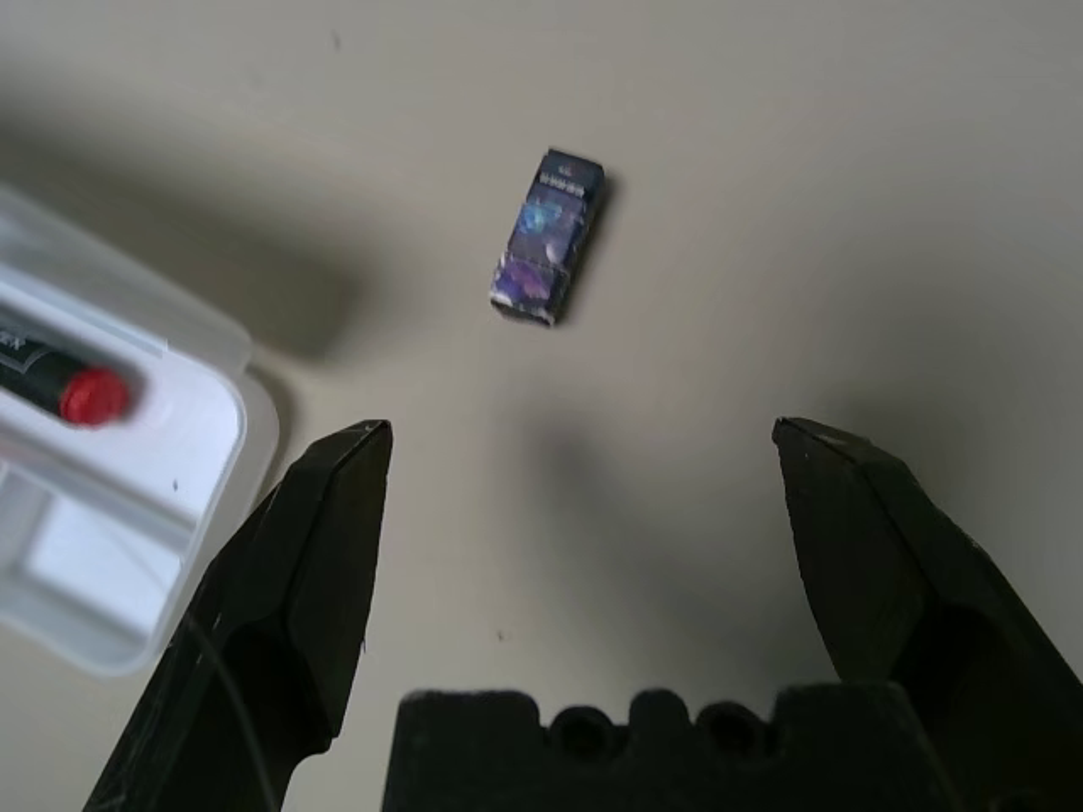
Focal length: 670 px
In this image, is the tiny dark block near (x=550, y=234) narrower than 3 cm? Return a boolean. true
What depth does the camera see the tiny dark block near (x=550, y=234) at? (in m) Around 0.163 m.
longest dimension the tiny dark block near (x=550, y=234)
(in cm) I'd guess 4.2 cm.
